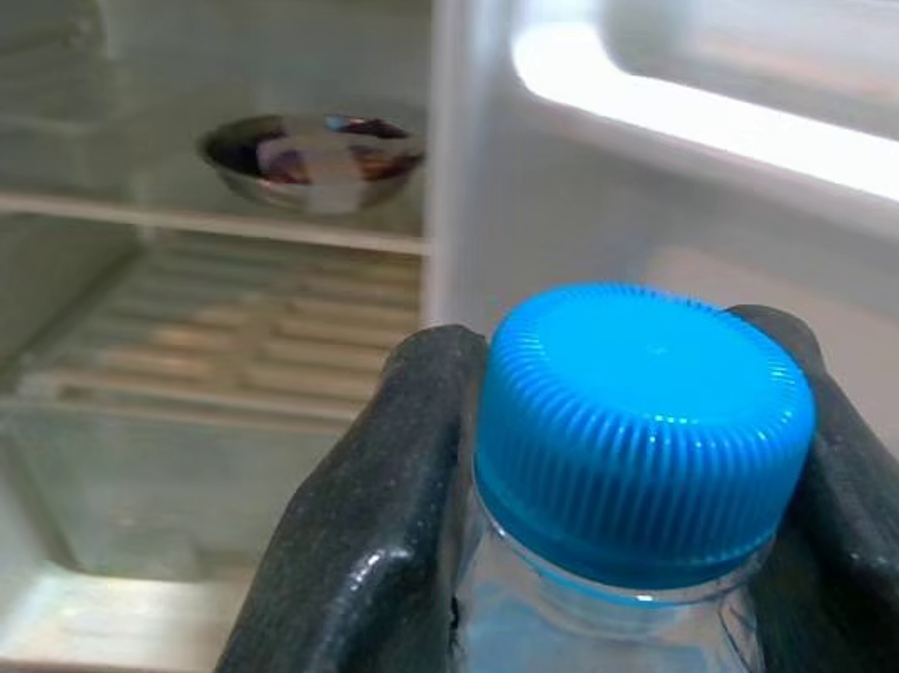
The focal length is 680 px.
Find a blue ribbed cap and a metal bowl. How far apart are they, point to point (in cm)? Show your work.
Blue ribbed cap: at (642, 443), depth ≈ 5.8 cm
Metal bowl: at (226, 148), depth ≈ 50.9 cm
Difference across the image ≈ 27.2 cm
Depth difference = 50.9 − 5.8 = 45.1 cm
Straight-line distance = √(difference across the image² + depth difference²) = √(27.2² + 45.1²) = 52.7 cm
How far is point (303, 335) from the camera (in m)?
0.613
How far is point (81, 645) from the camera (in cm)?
61.6
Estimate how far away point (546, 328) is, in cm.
7.2
